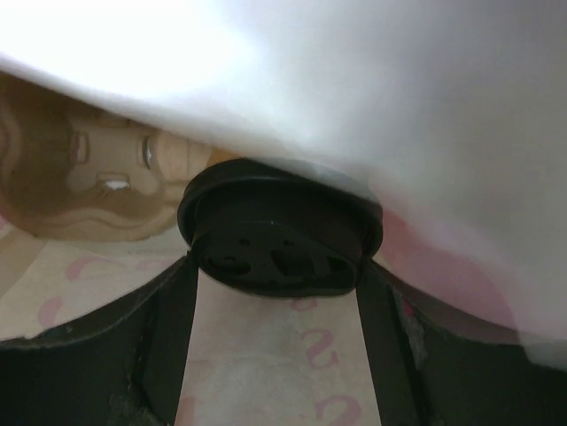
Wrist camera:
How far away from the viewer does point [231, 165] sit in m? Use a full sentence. In this image, the depth of point [231, 165] is roughly 0.123 metres.
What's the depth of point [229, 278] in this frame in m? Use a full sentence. In this image, the depth of point [229, 278] is roughly 0.152 metres.
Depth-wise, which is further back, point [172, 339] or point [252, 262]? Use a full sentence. Of the pair point [172, 339] and point [252, 262], the one farther out is point [252, 262].
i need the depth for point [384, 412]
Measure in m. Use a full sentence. The camera sees point [384, 412] at a depth of 0.104 metres.
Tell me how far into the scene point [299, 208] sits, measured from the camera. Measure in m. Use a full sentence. Looking through the camera, point [299, 208] is about 0.118 metres away.
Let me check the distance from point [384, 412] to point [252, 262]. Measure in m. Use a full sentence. Between point [384, 412] and point [252, 262], the distance is 0.066 metres.
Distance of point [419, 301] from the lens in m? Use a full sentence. The picture puts point [419, 301] at a depth of 0.092 metres.
